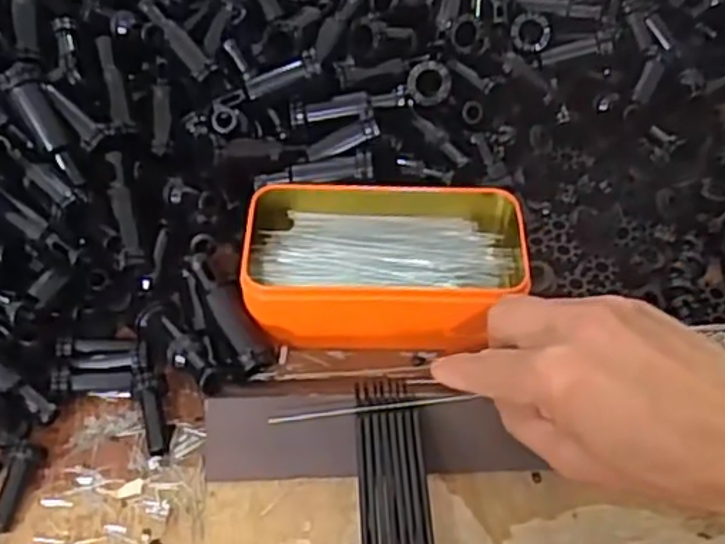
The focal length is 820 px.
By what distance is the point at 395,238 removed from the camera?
0.451 m

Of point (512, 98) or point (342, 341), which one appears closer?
point (342, 341)

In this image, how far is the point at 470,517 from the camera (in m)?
0.376

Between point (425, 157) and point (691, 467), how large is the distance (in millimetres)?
234

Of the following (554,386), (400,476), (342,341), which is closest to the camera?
(554,386)

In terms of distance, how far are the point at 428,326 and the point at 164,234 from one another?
0.503ft

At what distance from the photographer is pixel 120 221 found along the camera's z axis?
16.78 inches

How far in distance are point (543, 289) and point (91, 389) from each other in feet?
0.779

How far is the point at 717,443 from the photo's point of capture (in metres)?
0.292

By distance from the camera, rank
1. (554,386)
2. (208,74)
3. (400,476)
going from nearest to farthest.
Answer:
(554,386) → (400,476) → (208,74)

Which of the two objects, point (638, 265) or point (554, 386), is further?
point (638, 265)

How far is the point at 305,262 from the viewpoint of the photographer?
17.61 inches

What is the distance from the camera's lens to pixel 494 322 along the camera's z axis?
35.8 cm

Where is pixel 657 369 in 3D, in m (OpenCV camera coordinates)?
(0.111, 0.037, 0.306)

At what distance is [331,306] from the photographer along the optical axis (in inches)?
16.68

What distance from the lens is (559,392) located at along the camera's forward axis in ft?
1.004

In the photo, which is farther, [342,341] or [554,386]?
[342,341]

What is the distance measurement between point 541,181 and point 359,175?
116 mm

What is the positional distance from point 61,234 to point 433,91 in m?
0.214

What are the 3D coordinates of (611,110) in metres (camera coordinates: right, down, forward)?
(0.156, -0.101, 0.508)

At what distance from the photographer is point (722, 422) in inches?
11.59

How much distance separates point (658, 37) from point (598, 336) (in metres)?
0.329

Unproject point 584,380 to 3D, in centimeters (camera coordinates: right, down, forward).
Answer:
(8.3, 4.0, 30.3)
